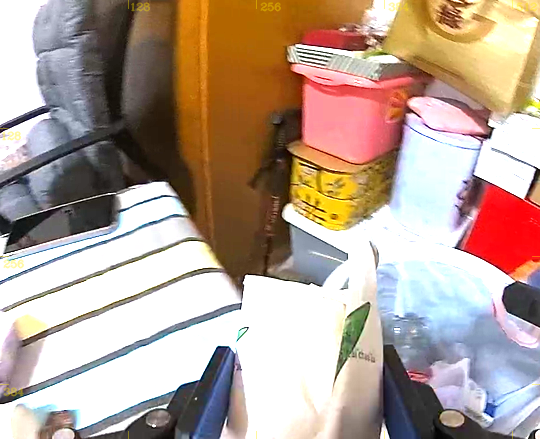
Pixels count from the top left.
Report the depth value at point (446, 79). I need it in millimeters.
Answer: 536
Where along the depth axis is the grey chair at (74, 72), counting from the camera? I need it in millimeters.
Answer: 406
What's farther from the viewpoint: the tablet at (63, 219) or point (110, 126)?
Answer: point (110, 126)
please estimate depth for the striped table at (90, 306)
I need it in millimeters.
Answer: 256
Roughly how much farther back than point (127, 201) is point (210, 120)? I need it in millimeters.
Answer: 231
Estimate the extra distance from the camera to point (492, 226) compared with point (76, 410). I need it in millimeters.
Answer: 417
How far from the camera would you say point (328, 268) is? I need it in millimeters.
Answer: 855
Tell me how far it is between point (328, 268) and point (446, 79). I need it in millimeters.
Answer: 545
